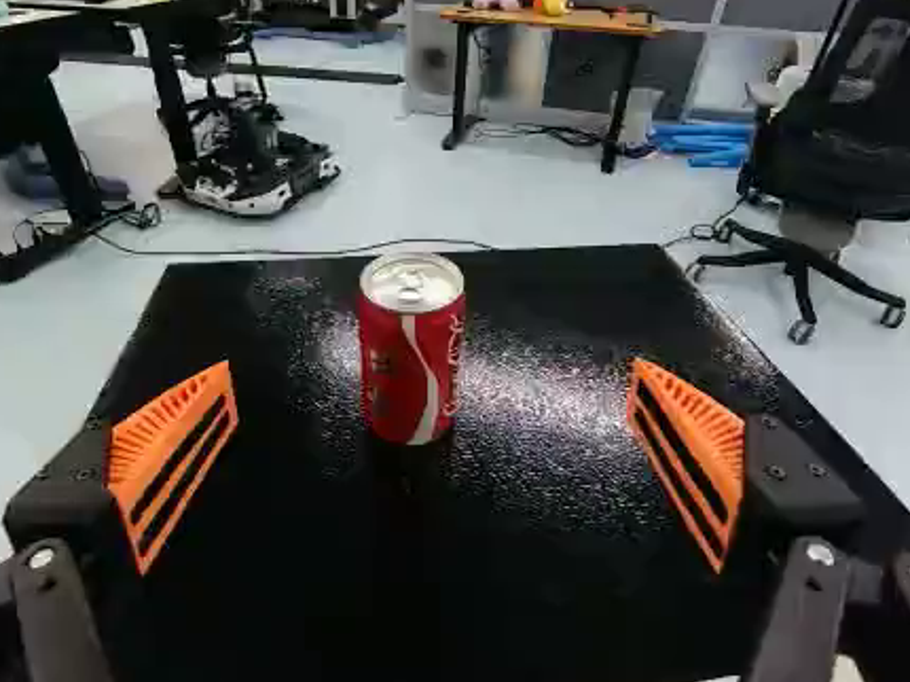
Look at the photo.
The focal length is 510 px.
The true width of the red can is 5.2 centimeters.
A ruler laid along the red can would read about 11.3 centimeters.
Measured from the camera, the red can is 25.1 centimeters away.
